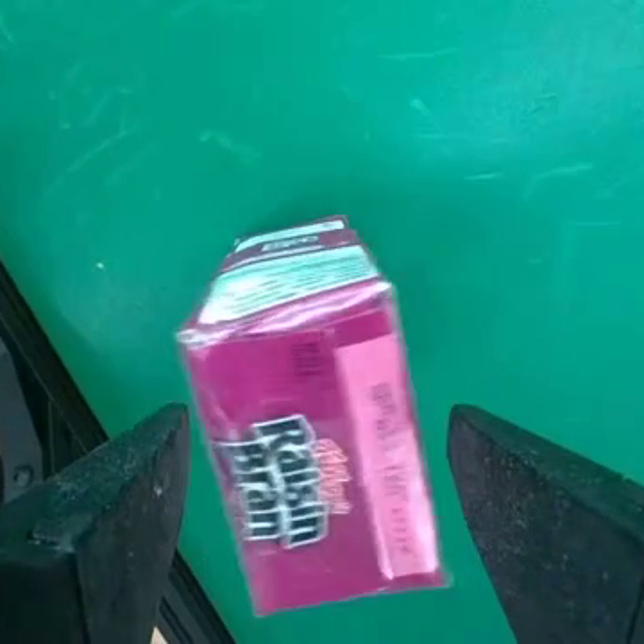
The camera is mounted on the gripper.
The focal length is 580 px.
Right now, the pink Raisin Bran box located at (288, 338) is 2.0 centimeters from the gripper tips.
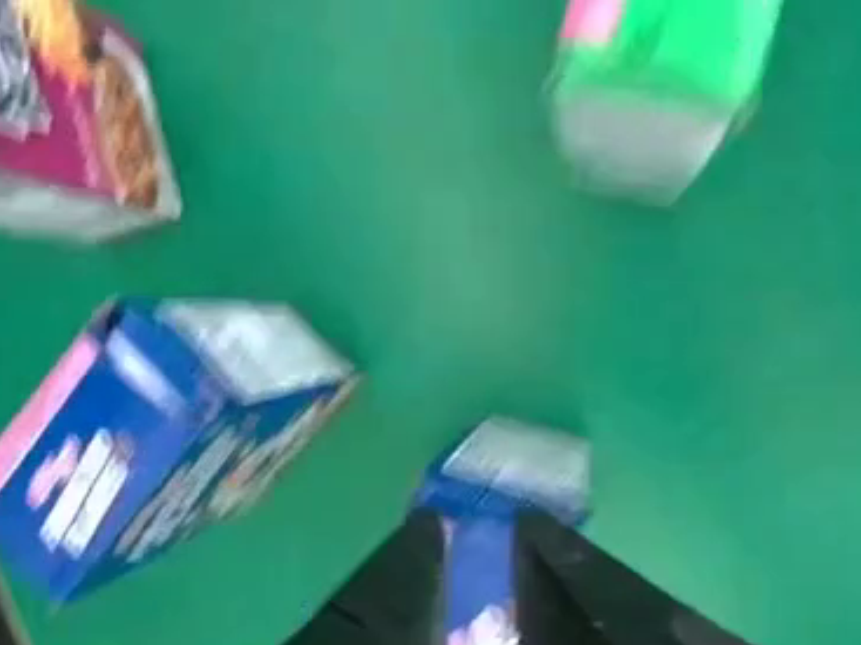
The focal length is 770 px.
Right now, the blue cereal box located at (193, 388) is 10.6 centimeters from the gripper tips.
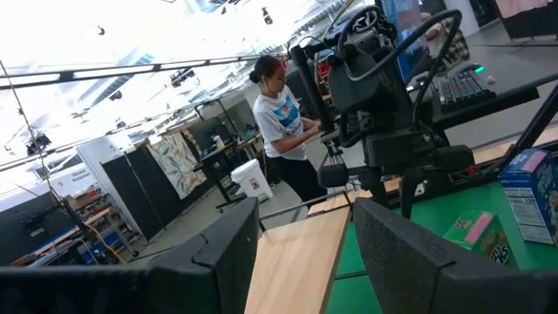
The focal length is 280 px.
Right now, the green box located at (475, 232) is 32.6 centimeters from the gripper tips.
